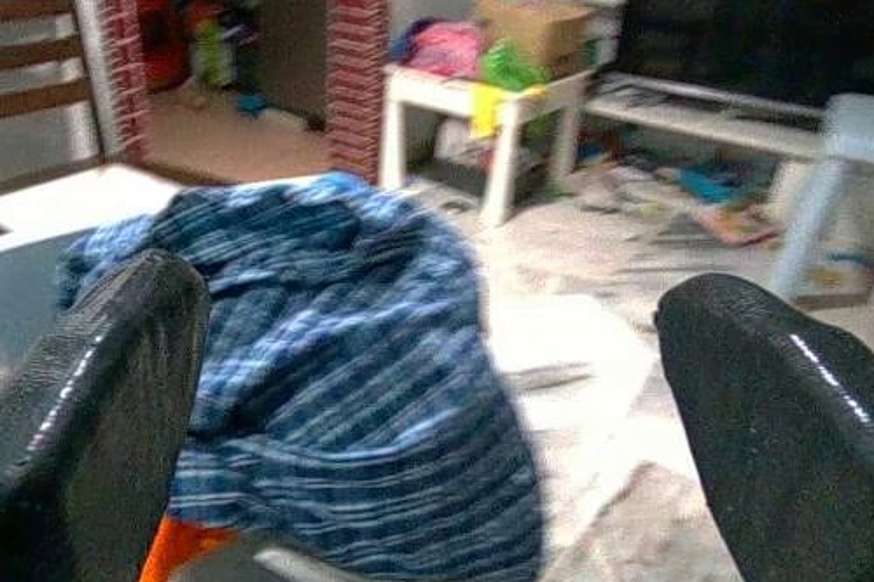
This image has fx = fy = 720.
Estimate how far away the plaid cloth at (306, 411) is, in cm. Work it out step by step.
Physical size ≈ 21.8 cm
Endpoints: (239, 188), (354, 570)
Size in the image = √((354 - 239)² + (570 - 188)²) = 399 px
Depth = focal length · physical size / size in the image = 720 · 21.8 / 399 = 39.3 cm
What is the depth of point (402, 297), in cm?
39.0
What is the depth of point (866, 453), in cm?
6.2
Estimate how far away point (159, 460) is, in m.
0.082
